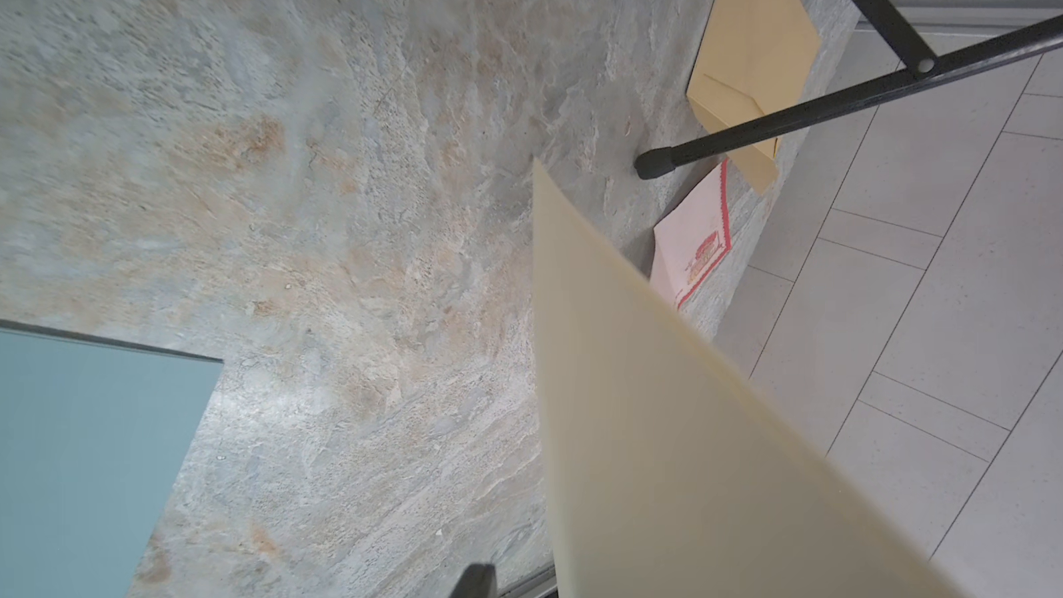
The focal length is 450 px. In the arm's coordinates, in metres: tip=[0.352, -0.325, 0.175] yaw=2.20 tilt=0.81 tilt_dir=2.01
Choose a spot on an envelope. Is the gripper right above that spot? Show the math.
Envelope: pixel (757, 51)
Going straight down, the gripper lands at: (276, 298)
Error right in the picture ≈ 0.393 m
Error up in the picture ≈ 0.059 m
Picture right, in the arm's axes = (cos(yaw), sin(yaw)) = (cos(2.20), sin(2.20)) = (-0.589, 0.808)
Picture up, in the arm's axes = (-sin(yaw), cos(yaw)) = (-0.808, -0.589)
Move = error right × picture right + error up × picture up = 0.393 × (-0.589, 0.808) + 0.059 × (-0.808, -0.589) = (-0.279, 0.283) m
Target = tip + move = (0.352, -0.325) + (-0.279, 0.283) = (0.073, -0.042) m
Length of the move = √((-0.279)² + 0.283²) = 0.397 m
Lined up (within 0.02 m)? 0.397 ≥ 0.02, so no
